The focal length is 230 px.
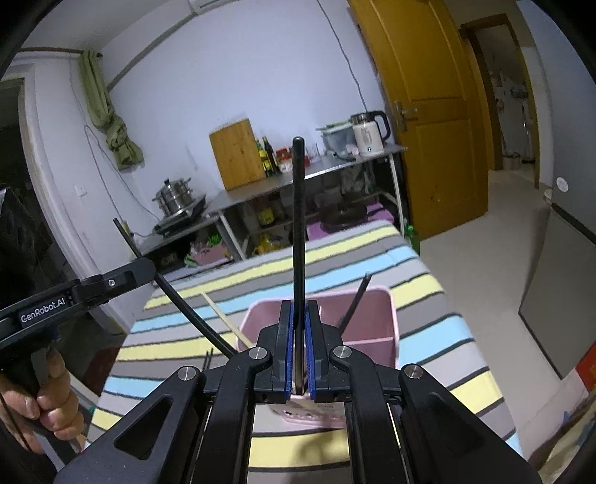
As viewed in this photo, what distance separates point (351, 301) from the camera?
0.22m

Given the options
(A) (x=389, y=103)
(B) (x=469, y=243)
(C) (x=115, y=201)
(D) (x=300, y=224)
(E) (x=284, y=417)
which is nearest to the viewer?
(D) (x=300, y=224)

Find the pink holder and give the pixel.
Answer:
(373,320)

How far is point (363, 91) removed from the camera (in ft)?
4.24

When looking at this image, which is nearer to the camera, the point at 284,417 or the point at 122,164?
the point at 284,417

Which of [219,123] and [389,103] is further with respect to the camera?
[219,123]

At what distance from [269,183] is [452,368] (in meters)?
1.25

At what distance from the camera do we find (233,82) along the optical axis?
1227 millimetres

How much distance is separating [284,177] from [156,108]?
3.819 ft

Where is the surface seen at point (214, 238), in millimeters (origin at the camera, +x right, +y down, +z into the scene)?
(-493, -64, 1310)

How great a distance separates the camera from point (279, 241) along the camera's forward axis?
170.5cm

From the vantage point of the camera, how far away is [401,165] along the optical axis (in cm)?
126.3

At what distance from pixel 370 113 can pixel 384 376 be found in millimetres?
1259

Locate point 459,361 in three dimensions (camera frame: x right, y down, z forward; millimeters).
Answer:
(208, 143, 211)

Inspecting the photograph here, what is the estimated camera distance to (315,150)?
1.40 metres

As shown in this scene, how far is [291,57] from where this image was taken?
1154 millimetres

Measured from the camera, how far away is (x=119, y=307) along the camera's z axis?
1089mm

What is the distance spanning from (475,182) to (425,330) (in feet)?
5.63

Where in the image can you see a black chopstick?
(354, 305)
